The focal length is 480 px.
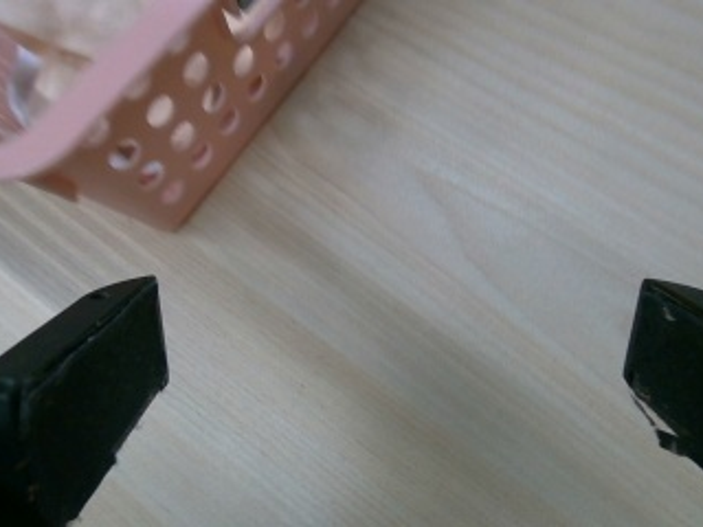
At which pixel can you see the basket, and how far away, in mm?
(163, 141), 137 mm

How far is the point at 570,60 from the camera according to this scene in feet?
0.589

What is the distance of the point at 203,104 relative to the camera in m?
0.141

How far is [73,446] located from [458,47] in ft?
0.590

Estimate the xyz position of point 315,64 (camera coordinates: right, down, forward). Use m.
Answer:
(-0.014, -0.078, 0.187)

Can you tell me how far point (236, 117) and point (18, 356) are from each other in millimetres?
118

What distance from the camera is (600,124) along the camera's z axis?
0.174 metres

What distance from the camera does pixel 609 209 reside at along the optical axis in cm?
16.7

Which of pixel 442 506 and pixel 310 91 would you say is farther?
pixel 310 91

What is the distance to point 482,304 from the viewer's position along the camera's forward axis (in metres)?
0.165

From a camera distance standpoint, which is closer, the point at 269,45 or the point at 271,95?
the point at 269,45

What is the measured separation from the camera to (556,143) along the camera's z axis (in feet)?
0.569

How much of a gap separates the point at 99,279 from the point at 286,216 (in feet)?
0.243

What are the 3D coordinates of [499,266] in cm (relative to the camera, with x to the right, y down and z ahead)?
(5.2, 0.1, 16.7)

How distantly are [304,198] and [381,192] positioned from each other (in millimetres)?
28

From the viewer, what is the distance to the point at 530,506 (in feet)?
0.500

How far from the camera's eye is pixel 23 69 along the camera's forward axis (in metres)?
0.177
